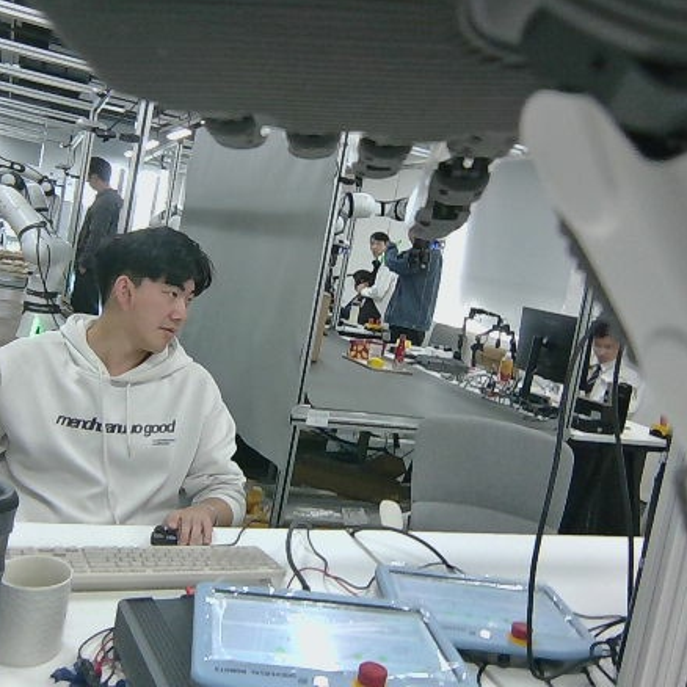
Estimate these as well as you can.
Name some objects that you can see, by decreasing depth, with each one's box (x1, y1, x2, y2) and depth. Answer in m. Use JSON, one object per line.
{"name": "gray office chair", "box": [409, 416, 574, 533], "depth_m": 2.021}
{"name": "beige keyboard", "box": [6, 546, 285, 591], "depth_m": 1.045}
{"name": "teach pendant tablet", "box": [191, 585, 467, 687], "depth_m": 0.768}

